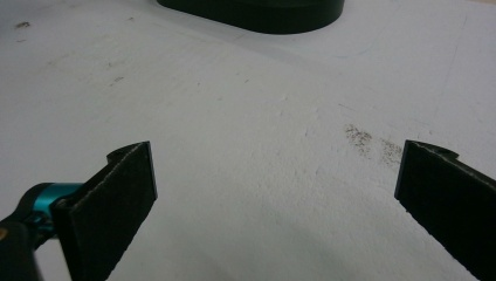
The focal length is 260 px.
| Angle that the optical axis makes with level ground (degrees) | 49 |
